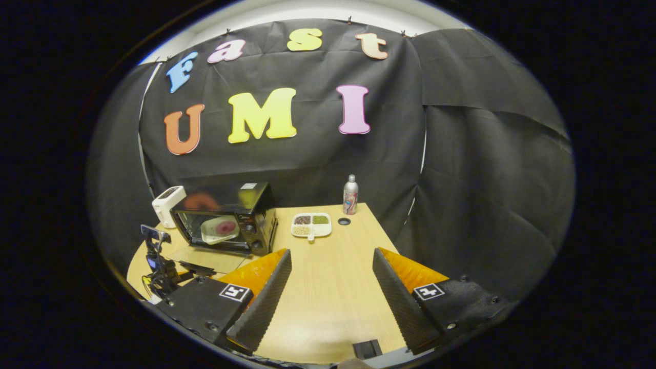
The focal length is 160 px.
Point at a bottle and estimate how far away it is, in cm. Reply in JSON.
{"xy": [351, 188], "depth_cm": 67.3}
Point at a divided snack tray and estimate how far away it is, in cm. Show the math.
Location: (306, 228)
Opposite edges: (291, 226), (331, 226)
Apparent size = 331 - 291 = 40 px
Real size ≈ 15.7 cm
Distance = focal length · real size / apparent size = 160 · 15.7 / 40 = 62.8 cm
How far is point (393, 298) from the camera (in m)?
0.080
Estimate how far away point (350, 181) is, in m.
0.677
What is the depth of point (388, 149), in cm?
82.0
